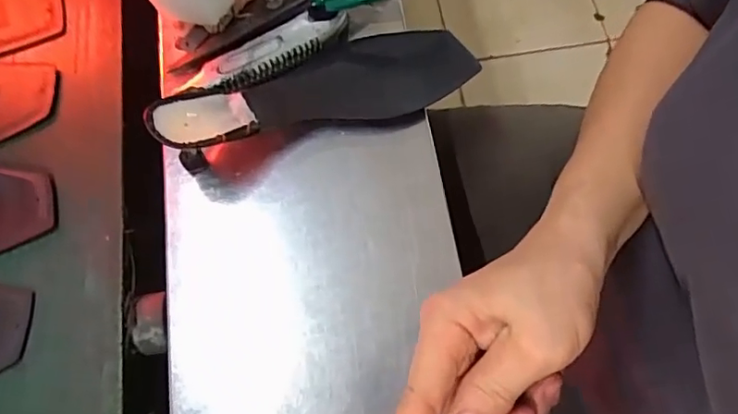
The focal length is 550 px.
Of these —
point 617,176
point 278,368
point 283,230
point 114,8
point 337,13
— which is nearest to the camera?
point 617,176

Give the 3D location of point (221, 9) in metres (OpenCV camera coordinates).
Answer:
(-0.111, -0.148, 0.416)

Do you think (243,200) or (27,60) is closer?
(243,200)

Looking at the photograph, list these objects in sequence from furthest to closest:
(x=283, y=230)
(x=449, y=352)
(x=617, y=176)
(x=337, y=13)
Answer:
(x=337, y=13) > (x=283, y=230) > (x=617, y=176) > (x=449, y=352)

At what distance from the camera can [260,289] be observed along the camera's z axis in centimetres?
36.9

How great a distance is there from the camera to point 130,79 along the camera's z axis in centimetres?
56.4

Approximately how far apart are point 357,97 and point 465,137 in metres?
0.125

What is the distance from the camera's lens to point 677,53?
31.9 centimetres

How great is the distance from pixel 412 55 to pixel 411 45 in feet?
0.038

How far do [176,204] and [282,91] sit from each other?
0.111 metres

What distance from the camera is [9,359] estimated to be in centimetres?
37.1

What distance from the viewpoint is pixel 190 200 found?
0.394 m

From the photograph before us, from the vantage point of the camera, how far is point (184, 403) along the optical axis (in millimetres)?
342

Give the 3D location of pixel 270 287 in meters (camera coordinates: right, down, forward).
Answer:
(-0.066, 0.054, 0.368)

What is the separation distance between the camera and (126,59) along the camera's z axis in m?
0.548

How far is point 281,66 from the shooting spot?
0.418 meters

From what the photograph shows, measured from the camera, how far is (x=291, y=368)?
34.6cm

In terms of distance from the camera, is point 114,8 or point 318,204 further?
point 114,8

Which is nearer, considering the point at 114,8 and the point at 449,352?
the point at 449,352

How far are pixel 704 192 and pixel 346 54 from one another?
27.9cm

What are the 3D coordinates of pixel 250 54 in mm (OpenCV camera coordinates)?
(-90, -115, 417)

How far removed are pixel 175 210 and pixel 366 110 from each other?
0.154 metres

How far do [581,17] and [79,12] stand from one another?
133.1cm
